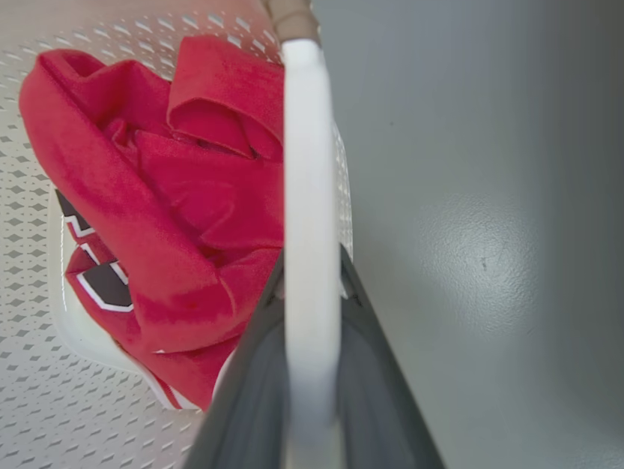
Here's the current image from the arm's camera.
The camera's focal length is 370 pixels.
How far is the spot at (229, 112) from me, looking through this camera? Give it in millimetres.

145 millimetres

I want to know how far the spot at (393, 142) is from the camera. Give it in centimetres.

22.1 centimetres

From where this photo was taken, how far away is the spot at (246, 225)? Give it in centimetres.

15.7 centimetres

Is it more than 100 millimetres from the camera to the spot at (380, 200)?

Yes

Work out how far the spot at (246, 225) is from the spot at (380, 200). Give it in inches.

3.9 inches

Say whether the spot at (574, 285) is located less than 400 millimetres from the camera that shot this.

Yes

